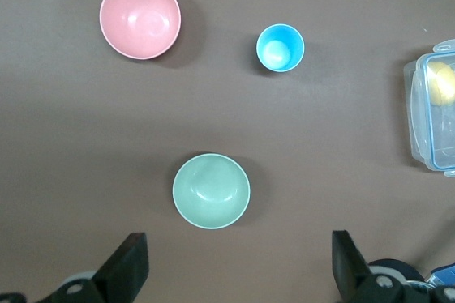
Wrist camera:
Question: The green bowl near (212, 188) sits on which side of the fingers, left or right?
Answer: left

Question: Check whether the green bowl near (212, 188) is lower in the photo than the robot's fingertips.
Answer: no

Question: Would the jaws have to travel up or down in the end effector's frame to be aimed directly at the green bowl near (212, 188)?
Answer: down

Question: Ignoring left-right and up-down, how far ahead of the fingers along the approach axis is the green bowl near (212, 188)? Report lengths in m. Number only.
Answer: 0.419

